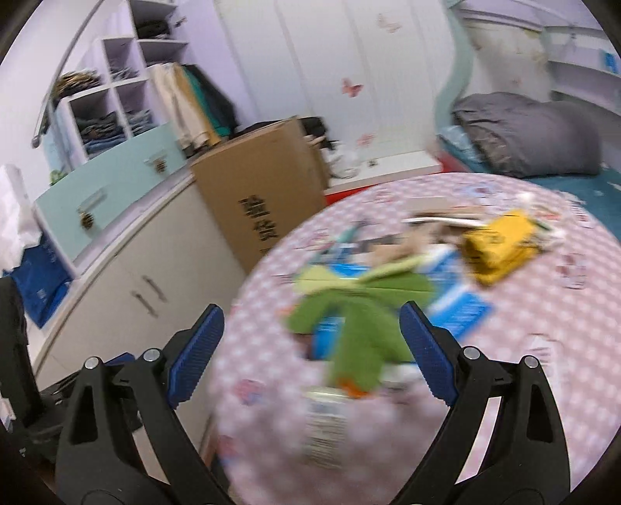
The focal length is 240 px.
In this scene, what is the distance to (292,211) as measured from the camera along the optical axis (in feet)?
3.210

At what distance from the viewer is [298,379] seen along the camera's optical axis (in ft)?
0.613

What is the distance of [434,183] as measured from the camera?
384mm

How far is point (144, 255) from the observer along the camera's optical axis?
2.154 ft

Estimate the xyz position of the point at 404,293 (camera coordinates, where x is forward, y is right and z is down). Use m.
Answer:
(0.174, 0.072, 0.043)

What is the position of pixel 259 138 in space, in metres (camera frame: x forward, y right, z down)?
(0.793, -0.189, -0.359)

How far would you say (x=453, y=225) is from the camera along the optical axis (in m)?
0.260

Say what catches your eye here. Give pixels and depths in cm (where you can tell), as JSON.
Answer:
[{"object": "green wrapper", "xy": [361, 310], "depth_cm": 16.9}, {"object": "yellow wrapper", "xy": [497, 248], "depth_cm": 17.7}, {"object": "pink checked cloth", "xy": [524, 350]}, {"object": "white cabinet", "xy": [128, 279], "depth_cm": 57.9}, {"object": "tall cardboard box", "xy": [264, 194], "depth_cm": 94.0}, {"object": "grey quilt", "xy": [528, 136]}]

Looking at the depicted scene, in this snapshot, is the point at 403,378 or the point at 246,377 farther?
the point at 246,377

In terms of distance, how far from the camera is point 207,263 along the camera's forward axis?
0.974 m

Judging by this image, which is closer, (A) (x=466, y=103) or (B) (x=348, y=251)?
(B) (x=348, y=251)

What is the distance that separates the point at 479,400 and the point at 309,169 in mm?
1041

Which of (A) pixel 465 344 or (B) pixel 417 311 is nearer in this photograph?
(B) pixel 417 311

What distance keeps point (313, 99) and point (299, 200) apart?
800 mm

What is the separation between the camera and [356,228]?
343 mm

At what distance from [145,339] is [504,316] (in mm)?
866

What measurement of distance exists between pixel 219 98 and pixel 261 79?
1.073 ft

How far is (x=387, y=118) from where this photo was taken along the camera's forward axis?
1320 mm
